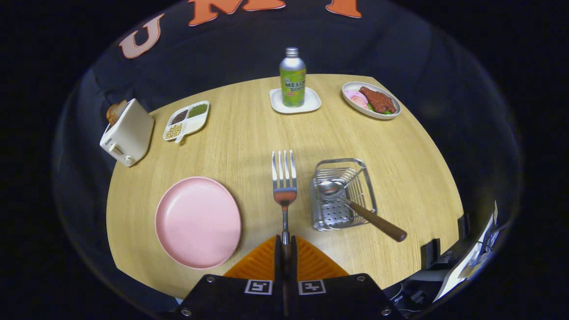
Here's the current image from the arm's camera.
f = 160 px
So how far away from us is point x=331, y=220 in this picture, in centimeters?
24.0

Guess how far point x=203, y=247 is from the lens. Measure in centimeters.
22.9

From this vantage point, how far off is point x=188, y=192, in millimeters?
294

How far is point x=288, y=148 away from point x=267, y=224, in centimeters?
18.8

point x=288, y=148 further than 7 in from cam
Yes

